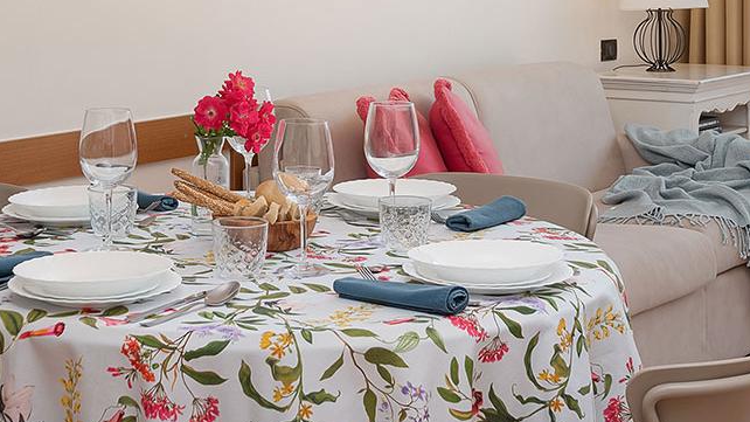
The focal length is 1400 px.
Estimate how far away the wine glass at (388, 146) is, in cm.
239.6
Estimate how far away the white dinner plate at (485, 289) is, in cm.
207.8
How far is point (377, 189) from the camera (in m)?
2.670
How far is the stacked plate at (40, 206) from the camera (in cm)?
256.4
